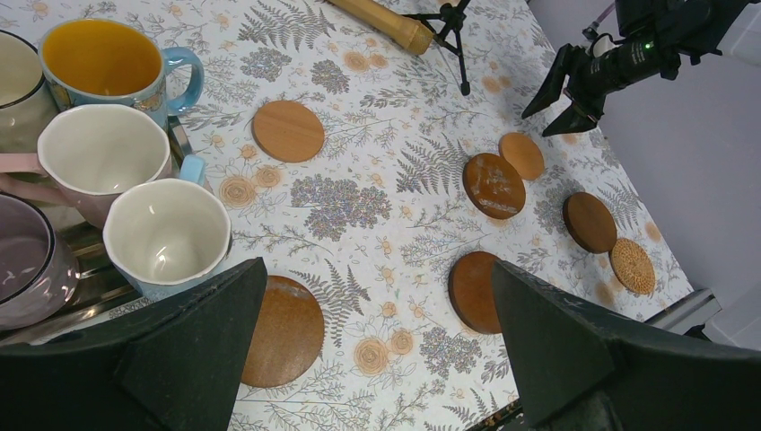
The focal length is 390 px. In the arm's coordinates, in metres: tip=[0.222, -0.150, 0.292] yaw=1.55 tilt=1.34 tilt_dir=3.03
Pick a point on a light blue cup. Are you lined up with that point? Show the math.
Light blue cup: at (167, 240)
Spot straight below the gripper: (271, 351)
Gap right in the picture: about -0.106 m
Gap up in the picture: about 0.077 m
Picture right, in the arm's axes = (cos(yaw), sin(yaw)) = (cos(1.55), sin(1.55)) = (0.021, 1.000)
Picture up, in the arm's axes = (-sin(yaw), cos(yaw)) = (-1.000, 0.021)
Move = gap right * picture right + gap up * picture up = -0.106 * (0.021, 1.000) + 0.077 * (-1.000, 0.021) = (-0.079, -0.104) m
Target = tip + move = (0.222, -0.150) + (-0.079, -0.104) = (0.143, -0.254) m
Distance to move = sqrt((-0.079)^2 + (-0.104)^2) = 0.131 m
Lined up (within 0.02 m)? 0.131 >= 0.02, so no
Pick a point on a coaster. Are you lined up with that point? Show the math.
Coaster: at (289, 332)
Spot straight below the gripper: (271, 351)
Gap right in the picture: about 0.016 m
Gap up in the picture: about 0.019 m
Picture right, in the arm's axes = (cos(yaw), sin(yaw)) = (cos(1.55), sin(1.55)) = (0.021, 1.000)
Picture up, in the arm's axes = (-sin(yaw), cos(yaw)) = (-1.000, 0.021)
Move = gap right * picture right + gap up * picture up = 0.016 * (0.021, 1.000) + 0.019 * (-1.000, 0.021) = (-0.019, 0.016) m
Target = tip + move = (0.222, -0.150) + (-0.019, 0.016) = (0.203, -0.134) m
Distance to move = sqrt((-0.019)^2 + 0.016^2) = 0.025 m
Lined up (within 0.02 m)? 0.025 >= 0.02, so no
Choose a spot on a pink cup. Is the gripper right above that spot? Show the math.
Pink cup: at (101, 154)
Spot straight below the gripper: (271, 351)
Gap right in the picture: about -0.173 m
Gap up in the picture: about 0.145 m
Picture right, in the arm's axes = (cos(yaw), sin(yaw)) = (cos(1.55), sin(1.55)) = (0.021, 1.000)
Picture up, in the arm's axes = (-sin(yaw), cos(yaw)) = (-1.000, 0.021)
Move = gap right * picture right + gap up * picture up = -0.173 * (0.021, 1.000) + 0.145 * (-1.000, 0.021) = (-0.149, -0.170) m
Target = tip + move = (0.222, -0.150) + (-0.149, -0.170) = (0.073, -0.320) m
Distance to move = sqrt((-0.149)^2 + (-0.170)^2) = 0.226 m
Lined up (within 0.02 m)? 0.226 >= 0.02, so no
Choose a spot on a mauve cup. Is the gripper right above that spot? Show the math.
Mauve cup: at (30, 246)
Spot straight below the gripper: (271, 351)
Gap right in the picture: about -0.220 m
Gap up in the picture: about 0.075 m
Picture right, in the arm's axes = (cos(yaw), sin(yaw)) = (cos(1.55), sin(1.55)) = (0.021, 1.000)
Picture up, in the arm's axes = (-sin(yaw), cos(yaw)) = (-1.000, 0.021)
Move = gap right * picture right + gap up * picture up = -0.220 * (0.021, 1.000) + 0.075 * (-1.000, 0.021) = (-0.080, -0.218) m
Target = tip + move = (0.222, -0.150) + (-0.080, -0.218) = (0.142, -0.368) m
Distance to move = sqrt((-0.080)^2 + (-0.218)^2) = 0.232 m
Lined up (within 0.02 m)? 0.232 >= 0.02, so no
